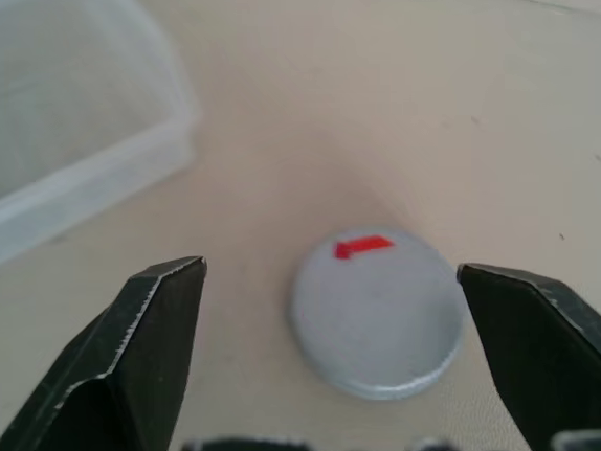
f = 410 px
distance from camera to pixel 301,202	151 millimetres.
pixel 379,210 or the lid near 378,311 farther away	Pixel 379,210.
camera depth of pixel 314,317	123 millimetres.
